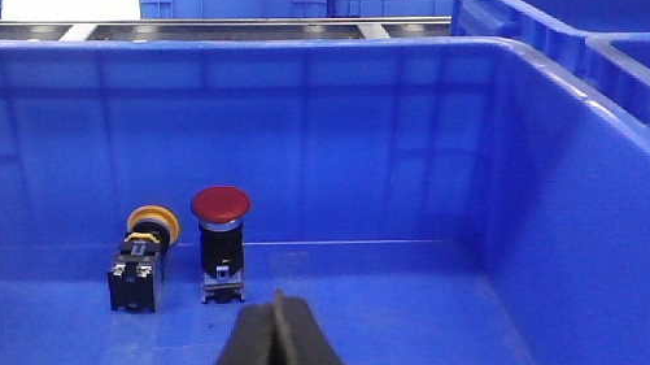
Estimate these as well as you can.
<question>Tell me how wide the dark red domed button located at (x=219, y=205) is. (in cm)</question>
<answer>3.7 centimeters</answer>
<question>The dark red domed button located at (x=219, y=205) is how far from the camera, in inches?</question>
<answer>15.3 inches</answer>
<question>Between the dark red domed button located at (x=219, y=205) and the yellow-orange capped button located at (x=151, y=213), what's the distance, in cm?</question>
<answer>8.2 centimeters</answer>
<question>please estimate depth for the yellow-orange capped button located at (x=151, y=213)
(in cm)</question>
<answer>45.1 centimeters</answer>
